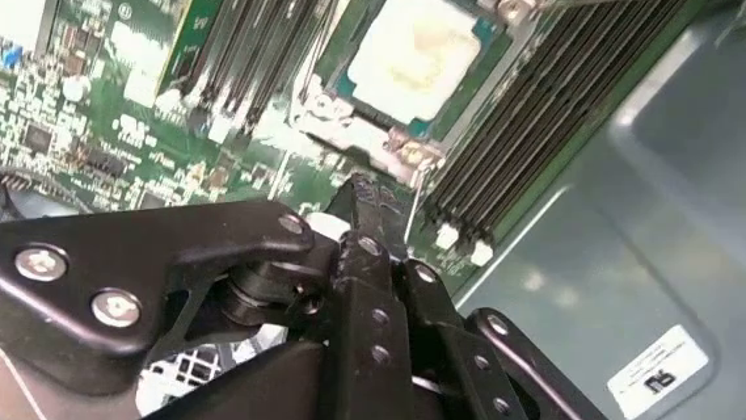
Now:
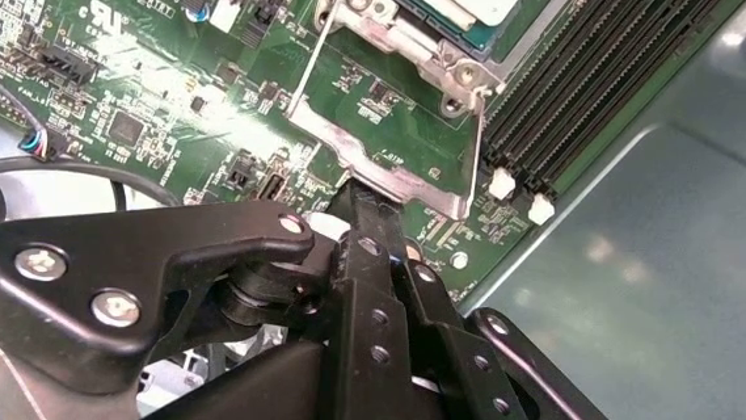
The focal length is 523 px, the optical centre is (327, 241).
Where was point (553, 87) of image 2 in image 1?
[485, 158]
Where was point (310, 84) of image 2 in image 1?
[290, 164]
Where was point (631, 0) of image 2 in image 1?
[539, 92]
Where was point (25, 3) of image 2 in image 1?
[73, 121]
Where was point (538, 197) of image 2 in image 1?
[479, 243]
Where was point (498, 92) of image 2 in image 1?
[439, 166]
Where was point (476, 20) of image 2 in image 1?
[414, 117]
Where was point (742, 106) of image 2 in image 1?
[622, 180]
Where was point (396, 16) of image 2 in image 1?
[352, 115]
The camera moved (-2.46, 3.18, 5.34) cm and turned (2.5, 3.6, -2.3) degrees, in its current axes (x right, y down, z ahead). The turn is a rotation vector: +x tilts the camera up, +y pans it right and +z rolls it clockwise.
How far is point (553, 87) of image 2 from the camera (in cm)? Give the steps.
Match in image 1: (485, 158)
Lens distortion: small
Corrected for the turn = (485, 158) rotated by (-2.5, -3.6, 2.3) degrees = (452, 188)
Shift in x = 452 - 553 = -101 px
Pixels from centre = 452 - 327 = 125 px
Depth = (focal length * move right - pixels from centre * move ahead) / shift = (523 * (-2.46) - 125 * 5.34) / (-101) = (-1286.58 - 667.5) / (-101) = -1954.08 / (-101) = 19.3 cm
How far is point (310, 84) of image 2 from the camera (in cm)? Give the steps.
Match in image 1: (290, 164)
Lens distortion: small
Corrected for the turn = (290, 164) rotated by (-2.5, -3.6, 2.3) degrees = (260, 185)
Shift in y = 185 - 84 = 101 px
Pixels from centre = 185 - 241 = -56 px
Depth = (focal length * move down - pixels from centre * move ahead) / shift = (523 * 3.18 - (-56) * 5.34) / 101 = (1663.14 - (-299.04)) / 101 = 1962.18 / 101 = 19.4 cm
